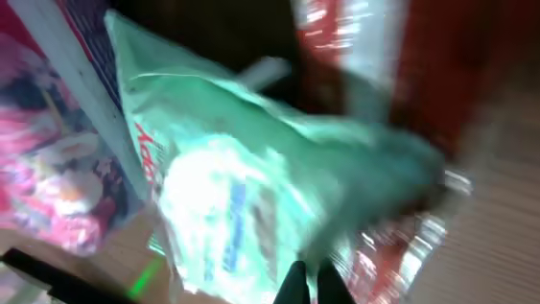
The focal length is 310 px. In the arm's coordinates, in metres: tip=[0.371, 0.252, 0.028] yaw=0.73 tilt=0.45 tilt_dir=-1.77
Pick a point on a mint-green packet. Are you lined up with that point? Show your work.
Mint-green packet: at (249, 182)
Spot straight below the gripper: (338, 206)
Gap right in the picture ≈ -0.017 m
Gap up in the picture ≈ 0.032 m
Picture right, in the arm's axes = (cos(yaw), sin(yaw)) = (cos(0.73), sin(0.73)) = (0.745, 0.667)
Picture up, in the arm's axes = (-sin(yaw), cos(yaw)) = (-0.667, 0.745)
Move = gap right × picture right + gap up × picture up = -0.017 × (0.745, 0.667) + 0.032 × (-0.667, 0.745) = (-0.034, 0.013) m
Target = tip + move = (0.371, 0.252) + (-0.034, 0.013) = (0.337, 0.265) m
Distance to move = √((-0.034)² + 0.013²) = 0.036 m
Lined up (within 0.02 m)? 0.036 ≥ 0.02, so no
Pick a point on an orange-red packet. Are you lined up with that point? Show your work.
Orange-red packet: at (384, 67)
Spot straight below the gripper: (338, 206)
Gap right in the picture ≈ 0.010 m
Gap up in the picture ≈ 0.057 m
Picture right, in the arm's axes = (cos(yaw), sin(yaw)) = (cos(0.73), sin(0.73)) = (0.745, 0.667)
Picture up, in the arm's axes = (-sin(yaw), cos(yaw)) = (-0.667, 0.745)
Move = gap right × picture right + gap up × picture up = 0.010 × (0.745, 0.667) + 0.057 × (-0.667, 0.745) = (-0.031, 0.049) m
Target = tip + move = (0.371, 0.252) + (-0.031, 0.049) = (0.340, 0.301) m
Distance to move = √((-0.031)² + 0.049²) = 0.058 m
Lined up (within 0.02 m)? 0.058 ≥ 0.02, so no
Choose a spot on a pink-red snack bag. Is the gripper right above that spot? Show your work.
Pink-red snack bag: at (48, 173)
Spot straight below the gripper: (338, 206)
Gap right in the picture ≈ -0.061 m
Gap up in the picture ≈ 0.038 m
Picture right, in the arm's axes = (cos(yaw), sin(yaw)) = (cos(0.73), sin(0.73)) = (0.745, 0.667)
Picture up, in the arm's axes = (-sin(yaw), cos(yaw)) = (-0.667, 0.745)
Move = gap right × picture right + gap up × picture up = -0.061 × (0.745, 0.667) + 0.038 × (-0.667, 0.745) = (-0.071, -0.012) m
Target = tip + move = (0.371, 0.252) + (-0.071, -0.012) = (0.300, 0.240) m
Distance to move = √((-0.071)² + (-0.012)²) = 0.072 m
Lined up (within 0.02 m)? 0.072 ≥ 0.02, so no
